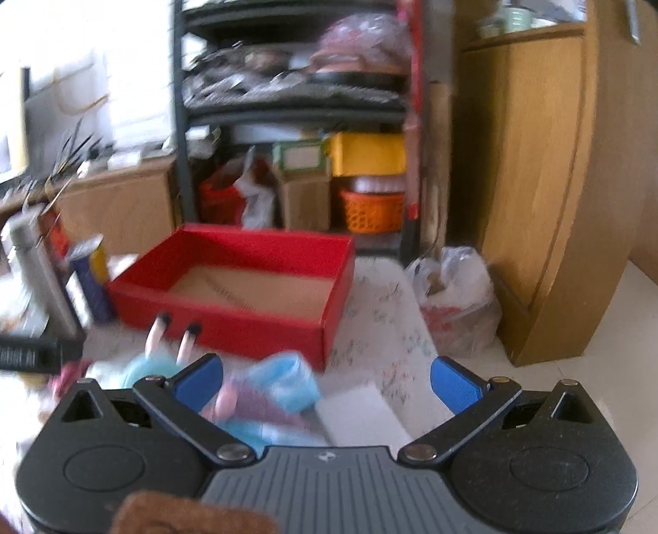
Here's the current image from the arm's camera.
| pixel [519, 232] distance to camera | 644 mm. |
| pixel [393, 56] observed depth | 602 mm. |
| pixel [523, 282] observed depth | 627 mm. |
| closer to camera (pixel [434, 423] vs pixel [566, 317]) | Pixel [434, 423]. |
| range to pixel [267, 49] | 609 mm. |
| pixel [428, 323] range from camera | 645 mm. |
